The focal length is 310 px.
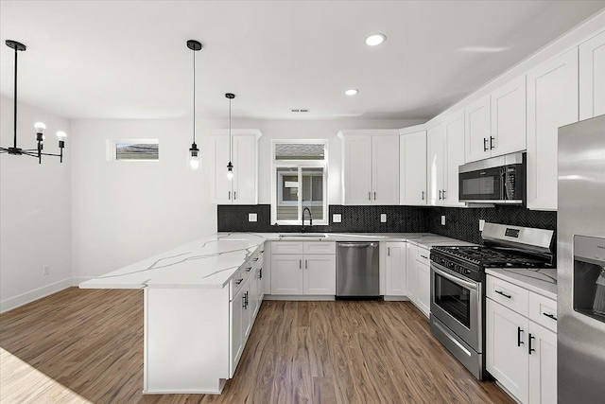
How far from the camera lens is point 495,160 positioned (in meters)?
2.55

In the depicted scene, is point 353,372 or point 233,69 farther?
point 233,69

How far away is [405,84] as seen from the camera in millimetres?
3354

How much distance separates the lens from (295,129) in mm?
4820

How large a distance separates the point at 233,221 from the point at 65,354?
2.57 m

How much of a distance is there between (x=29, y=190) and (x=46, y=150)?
619 millimetres

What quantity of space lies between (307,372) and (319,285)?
1771mm

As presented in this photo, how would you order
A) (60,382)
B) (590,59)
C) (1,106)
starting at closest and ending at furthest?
(590,59), (60,382), (1,106)

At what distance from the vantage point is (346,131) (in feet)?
14.6

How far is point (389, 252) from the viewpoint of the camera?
4195 millimetres

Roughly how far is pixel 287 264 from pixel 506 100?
3.06 m

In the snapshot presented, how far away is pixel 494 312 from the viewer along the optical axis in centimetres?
225

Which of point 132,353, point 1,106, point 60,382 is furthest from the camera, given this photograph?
point 1,106

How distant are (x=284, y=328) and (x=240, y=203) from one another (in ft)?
6.35

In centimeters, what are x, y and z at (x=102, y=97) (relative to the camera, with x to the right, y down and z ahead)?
(-249, -130, 380)

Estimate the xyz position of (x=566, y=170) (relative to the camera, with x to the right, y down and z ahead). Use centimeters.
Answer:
(130, -15, 151)

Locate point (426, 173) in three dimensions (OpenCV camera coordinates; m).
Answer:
(1.64, -0.37, 4.02)

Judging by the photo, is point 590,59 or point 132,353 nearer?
point 590,59

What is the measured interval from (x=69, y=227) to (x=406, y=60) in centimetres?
531

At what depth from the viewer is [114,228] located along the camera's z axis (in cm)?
485

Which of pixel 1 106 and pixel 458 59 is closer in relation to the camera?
pixel 458 59

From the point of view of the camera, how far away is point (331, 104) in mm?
4004

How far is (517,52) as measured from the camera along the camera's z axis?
2.61 meters
